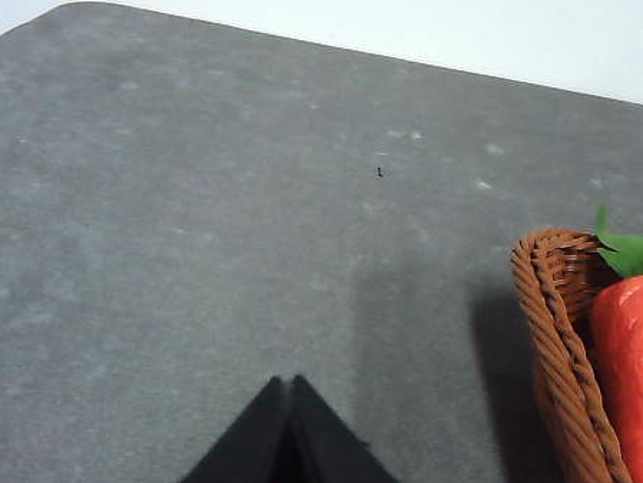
(1) Compare the depth of pixel column 300, row 437 and pixel column 433, row 406. Which is farther?
Solution: Pixel column 433, row 406.
(2) Say the depth of pixel column 103, row 158.
Solution: 17.0 in.
(3) need distance pixel column 414, row 136 to pixel column 300, row 437
Solution: 18.9 in.
(4) How far off is pixel column 493, row 37 from pixel column 433, row 406?
Solution: 20.7 in.
(5) What's the depth of pixel column 285, row 181 in this frame?
Solution: 17.8 in.
